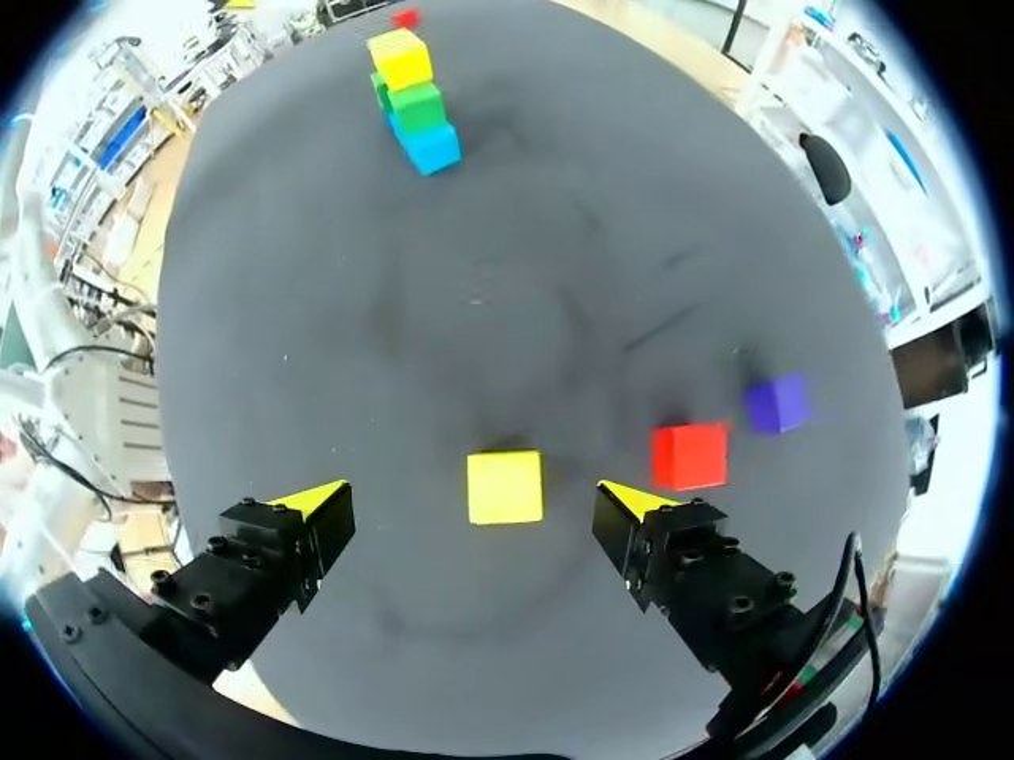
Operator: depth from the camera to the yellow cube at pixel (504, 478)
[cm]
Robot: approximately 13.5 centimeters
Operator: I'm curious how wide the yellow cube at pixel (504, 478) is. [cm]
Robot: approximately 3.1 centimeters
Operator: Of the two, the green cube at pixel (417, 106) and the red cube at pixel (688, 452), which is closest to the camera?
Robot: the red cube
